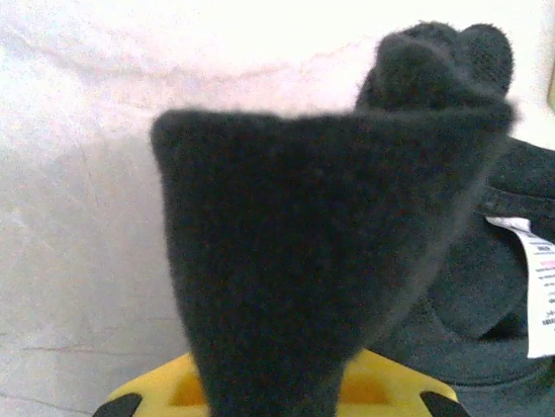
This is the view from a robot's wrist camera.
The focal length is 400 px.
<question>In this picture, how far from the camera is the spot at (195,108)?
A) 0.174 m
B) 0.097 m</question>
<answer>A)</answer>
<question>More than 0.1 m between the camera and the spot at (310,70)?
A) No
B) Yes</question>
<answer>B)</answer>
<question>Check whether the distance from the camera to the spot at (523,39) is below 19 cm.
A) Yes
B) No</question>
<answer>B)</answer>
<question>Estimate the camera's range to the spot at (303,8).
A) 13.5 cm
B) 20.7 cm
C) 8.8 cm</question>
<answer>B)</answer>
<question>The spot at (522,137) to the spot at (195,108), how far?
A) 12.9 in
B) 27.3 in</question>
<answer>A)</answer>
